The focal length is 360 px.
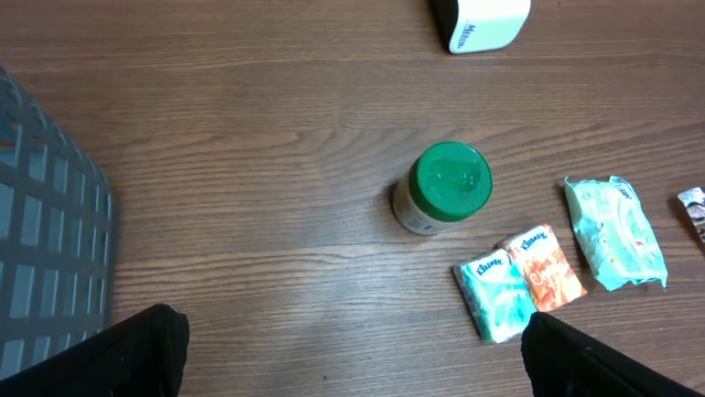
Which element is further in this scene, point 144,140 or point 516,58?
point 516,58

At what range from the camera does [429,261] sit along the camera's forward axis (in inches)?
14.01

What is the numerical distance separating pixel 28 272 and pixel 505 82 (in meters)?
0.47

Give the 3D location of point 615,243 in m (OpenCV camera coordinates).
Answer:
(0.264, 0.044, 0.357)

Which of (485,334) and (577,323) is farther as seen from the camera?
(577,323)

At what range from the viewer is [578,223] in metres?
0.37

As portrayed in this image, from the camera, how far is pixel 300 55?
404 mm

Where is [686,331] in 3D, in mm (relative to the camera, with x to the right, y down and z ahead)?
(349, 138, 371)

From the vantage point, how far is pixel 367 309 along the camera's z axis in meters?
0.34

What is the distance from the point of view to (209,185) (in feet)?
1.14

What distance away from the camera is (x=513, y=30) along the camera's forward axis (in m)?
0.41

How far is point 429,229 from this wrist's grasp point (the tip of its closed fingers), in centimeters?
24.6

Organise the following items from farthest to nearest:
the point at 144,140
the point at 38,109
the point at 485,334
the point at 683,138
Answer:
the point at 683,138 > the point at 144,140 > the point at 485,334 > the point at 38,109

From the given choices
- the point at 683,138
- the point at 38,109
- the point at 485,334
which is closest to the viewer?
the point at 38,109

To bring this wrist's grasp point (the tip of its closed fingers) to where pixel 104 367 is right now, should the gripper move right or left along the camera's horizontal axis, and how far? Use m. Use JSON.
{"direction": "left", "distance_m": 0.046}

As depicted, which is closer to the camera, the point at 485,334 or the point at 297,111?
the point at 485,334

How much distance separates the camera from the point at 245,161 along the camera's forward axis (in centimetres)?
36.0

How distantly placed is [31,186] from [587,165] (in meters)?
0.50

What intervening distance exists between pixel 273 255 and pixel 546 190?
30.3cm

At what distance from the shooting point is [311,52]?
407 millimetres

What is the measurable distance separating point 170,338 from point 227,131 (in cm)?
30.6

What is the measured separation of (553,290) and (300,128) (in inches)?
11.60

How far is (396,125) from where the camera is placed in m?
0.39

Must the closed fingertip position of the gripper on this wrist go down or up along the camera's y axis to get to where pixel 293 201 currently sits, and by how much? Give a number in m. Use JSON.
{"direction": "up", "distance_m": 0.032}

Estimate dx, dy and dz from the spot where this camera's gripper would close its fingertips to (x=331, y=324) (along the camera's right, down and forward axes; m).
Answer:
(-0.020, 0.081, 0.232)

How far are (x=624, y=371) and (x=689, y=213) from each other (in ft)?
1.51

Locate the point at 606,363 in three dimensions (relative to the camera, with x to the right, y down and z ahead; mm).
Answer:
(48, 31, 67)
